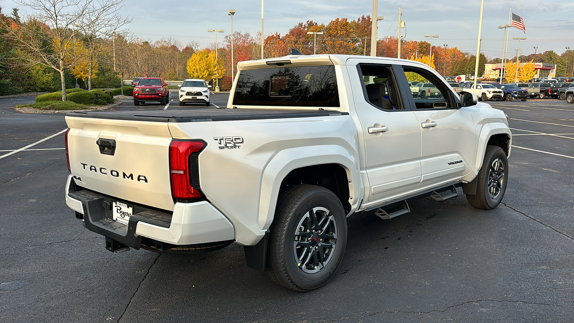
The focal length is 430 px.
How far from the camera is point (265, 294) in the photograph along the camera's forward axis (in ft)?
11.7

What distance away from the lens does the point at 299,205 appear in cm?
337

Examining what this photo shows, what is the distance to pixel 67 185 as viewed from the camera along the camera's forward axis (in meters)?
3.89

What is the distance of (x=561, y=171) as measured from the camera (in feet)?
28.6

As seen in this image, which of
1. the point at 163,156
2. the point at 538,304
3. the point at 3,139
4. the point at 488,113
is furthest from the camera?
the point at 3,139

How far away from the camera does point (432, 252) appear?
4453 millimetres

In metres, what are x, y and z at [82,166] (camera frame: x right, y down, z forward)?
(-1.72, 0.04, 3.61)

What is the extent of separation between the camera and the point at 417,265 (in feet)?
13.5

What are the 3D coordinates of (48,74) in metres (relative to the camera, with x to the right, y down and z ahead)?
(-23.96, -8.78, 43.12)

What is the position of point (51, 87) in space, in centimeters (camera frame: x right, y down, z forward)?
(-2443, -764, 4444)

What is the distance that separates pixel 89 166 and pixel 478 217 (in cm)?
471

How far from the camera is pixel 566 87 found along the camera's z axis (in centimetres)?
4159

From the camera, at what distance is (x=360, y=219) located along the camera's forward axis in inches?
221

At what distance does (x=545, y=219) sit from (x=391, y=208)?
2.46 m

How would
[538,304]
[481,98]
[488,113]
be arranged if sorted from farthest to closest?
1. [481,98]
2. [488,113]
3. [538,304]

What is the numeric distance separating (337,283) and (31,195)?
5208 mm

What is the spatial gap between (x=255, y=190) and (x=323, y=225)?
88 centimetres

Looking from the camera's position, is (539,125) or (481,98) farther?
(481,98)

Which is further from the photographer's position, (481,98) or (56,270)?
(481,98)

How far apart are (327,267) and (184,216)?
1489 millimetres

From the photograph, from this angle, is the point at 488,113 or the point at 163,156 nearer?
the point at 163,156

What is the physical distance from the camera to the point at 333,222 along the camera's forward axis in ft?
12.3

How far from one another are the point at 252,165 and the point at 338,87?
1435 mm
